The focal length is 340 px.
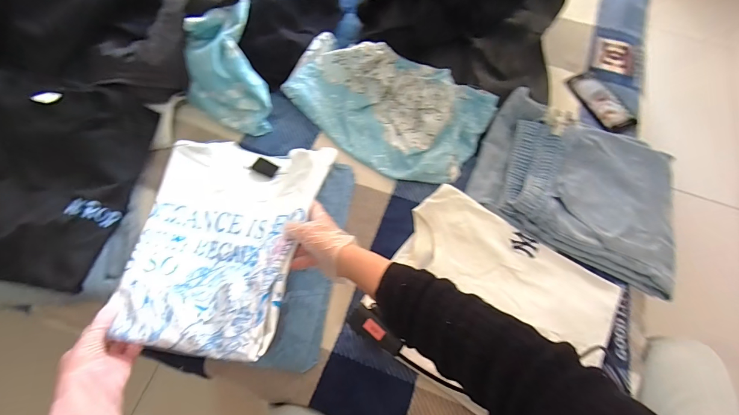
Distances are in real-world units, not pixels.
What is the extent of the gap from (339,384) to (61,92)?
26.06 inches

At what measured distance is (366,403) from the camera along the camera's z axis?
0.51 metres

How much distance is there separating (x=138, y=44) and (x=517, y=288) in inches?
30.43

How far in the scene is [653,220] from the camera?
0.61 meters

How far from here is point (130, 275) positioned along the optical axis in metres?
0.50

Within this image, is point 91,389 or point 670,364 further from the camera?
point 670,364

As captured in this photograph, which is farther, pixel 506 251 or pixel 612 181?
pixel 612 181

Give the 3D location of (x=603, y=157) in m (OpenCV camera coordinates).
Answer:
(0.434, -0.093, 0.636)

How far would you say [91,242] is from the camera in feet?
1.79

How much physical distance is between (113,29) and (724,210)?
1.69 m

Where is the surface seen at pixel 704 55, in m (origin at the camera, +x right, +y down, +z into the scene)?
(1.266, -0.575, 1.299)

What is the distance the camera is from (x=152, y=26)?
2.002ft

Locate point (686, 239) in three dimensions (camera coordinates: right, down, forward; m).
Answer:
(1.074, 0.107, 1.162)

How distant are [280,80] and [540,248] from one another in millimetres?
579

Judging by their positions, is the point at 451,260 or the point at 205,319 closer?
the point at 205,319

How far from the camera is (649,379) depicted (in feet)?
1.71

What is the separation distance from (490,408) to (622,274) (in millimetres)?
425

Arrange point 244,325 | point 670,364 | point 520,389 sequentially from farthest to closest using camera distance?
point 670,364 > point 244,325 > point 520,389

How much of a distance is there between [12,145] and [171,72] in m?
0.26

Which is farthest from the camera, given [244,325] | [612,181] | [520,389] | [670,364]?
[612,181]

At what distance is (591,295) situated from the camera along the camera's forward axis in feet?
1.78

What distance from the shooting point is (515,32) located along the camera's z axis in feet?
2.05

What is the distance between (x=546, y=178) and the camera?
0.61 metres
